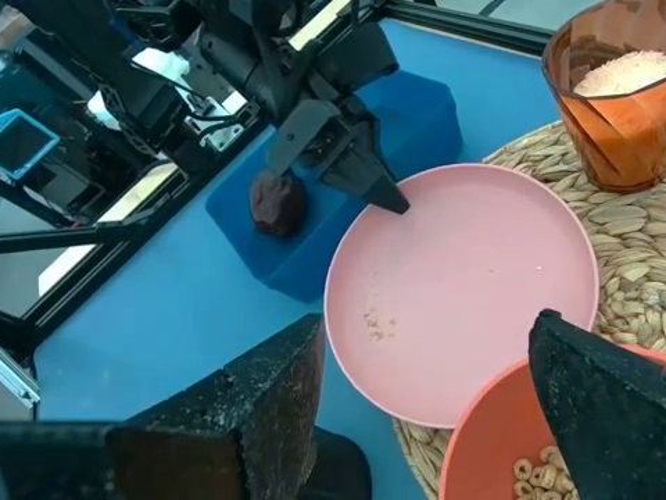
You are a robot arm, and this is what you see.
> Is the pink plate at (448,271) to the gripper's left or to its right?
right
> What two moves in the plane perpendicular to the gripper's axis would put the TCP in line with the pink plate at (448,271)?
right by 4.4 centimetres and down by 8.7 centimetres
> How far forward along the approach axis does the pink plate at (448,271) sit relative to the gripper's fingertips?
24.2 centimetres
